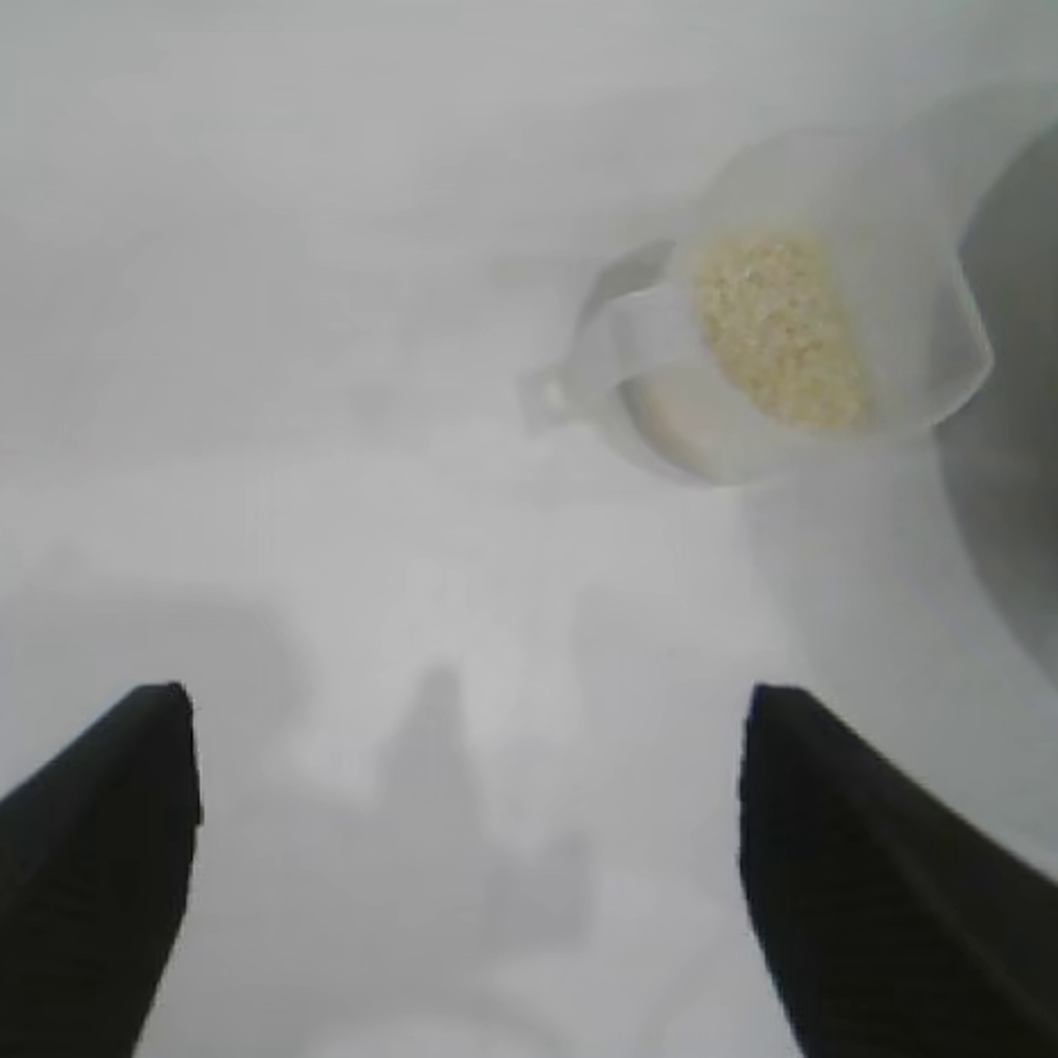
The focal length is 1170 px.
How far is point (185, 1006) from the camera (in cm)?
27.8
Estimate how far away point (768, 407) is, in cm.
28.4
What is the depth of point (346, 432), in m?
0.307
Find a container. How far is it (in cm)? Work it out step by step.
Pixel: (845, 187)
Edge pixels: (557, 388), (953, 247)
Span in pixels = √((953 − 557)² + (388 − 247)²) = 420 px
Actual span ≈ 10.3 cm
Depth = focal length × actual span ÷ span in pixels = 1170 × 10.3 ÷ 420 = 28.7 cm
